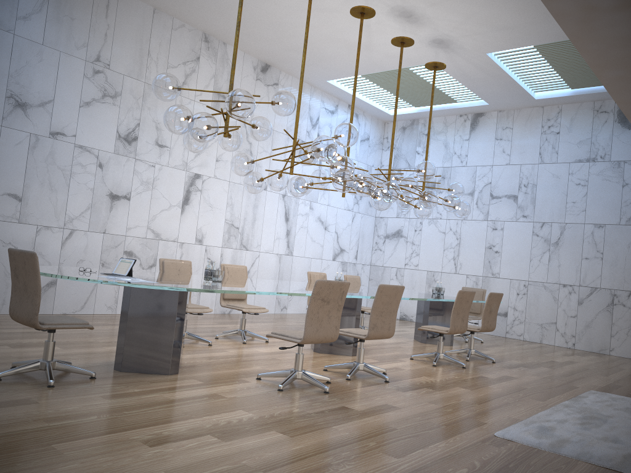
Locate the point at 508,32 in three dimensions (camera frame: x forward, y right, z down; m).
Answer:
(8.43, 2.98, -3.15)

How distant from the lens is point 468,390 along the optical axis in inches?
220

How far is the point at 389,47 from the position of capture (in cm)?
947

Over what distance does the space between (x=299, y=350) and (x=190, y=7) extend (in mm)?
6281

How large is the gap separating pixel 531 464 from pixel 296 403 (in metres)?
1.77

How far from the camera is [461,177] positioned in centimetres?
1272

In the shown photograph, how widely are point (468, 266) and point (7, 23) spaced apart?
9.77 metres

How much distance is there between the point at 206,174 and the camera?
9.89 metres

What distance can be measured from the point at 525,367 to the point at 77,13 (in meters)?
8.18

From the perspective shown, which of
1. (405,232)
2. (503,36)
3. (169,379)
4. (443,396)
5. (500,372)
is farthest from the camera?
(405,232)

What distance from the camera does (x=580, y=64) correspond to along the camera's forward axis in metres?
9.58

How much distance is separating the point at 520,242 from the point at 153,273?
8379 millimetres

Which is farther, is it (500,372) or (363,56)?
(363,56)

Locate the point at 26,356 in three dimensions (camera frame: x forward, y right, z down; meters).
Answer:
(4.99, -2.64, 1.10)

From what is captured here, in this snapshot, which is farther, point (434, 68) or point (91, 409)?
point (434, 68)

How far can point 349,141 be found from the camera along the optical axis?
20.3 ft

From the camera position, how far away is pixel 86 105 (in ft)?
26.6

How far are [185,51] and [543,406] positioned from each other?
7758 mm

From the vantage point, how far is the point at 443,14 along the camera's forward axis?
26.5ft

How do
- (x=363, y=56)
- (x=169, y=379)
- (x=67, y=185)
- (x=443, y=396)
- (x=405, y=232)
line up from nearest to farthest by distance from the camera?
(x=169, y=379) < (x=443, y=396) < (x=67, y=185) < (x=363, y=56) < (x=405, y=232)

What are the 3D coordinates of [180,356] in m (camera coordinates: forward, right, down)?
(4.96, -1.23, 1.09)

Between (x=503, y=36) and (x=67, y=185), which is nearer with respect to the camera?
(x=67, y=185)

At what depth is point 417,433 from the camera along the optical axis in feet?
12.7
